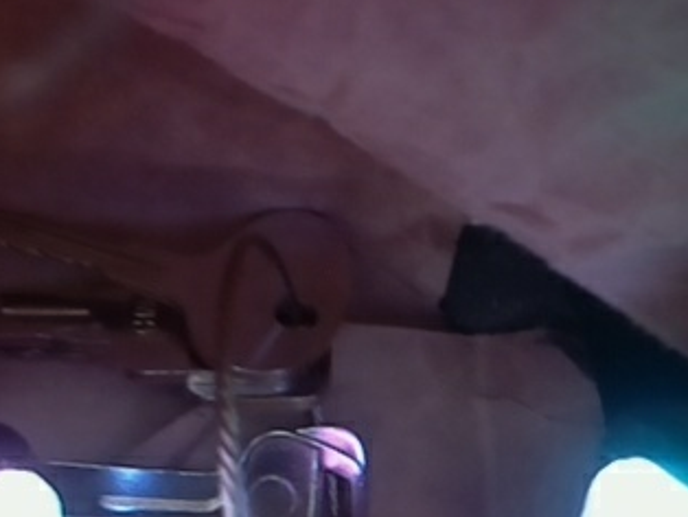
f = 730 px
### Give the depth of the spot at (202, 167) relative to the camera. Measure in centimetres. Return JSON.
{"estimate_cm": 10.0}

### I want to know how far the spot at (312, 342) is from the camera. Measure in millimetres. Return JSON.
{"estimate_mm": 92}

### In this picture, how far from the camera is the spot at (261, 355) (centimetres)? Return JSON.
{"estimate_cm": 9.0}

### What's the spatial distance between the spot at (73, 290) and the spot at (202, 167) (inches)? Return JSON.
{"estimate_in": 0.9}

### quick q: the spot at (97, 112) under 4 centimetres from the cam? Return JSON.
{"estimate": false}

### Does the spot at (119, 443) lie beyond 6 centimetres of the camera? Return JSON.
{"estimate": true}

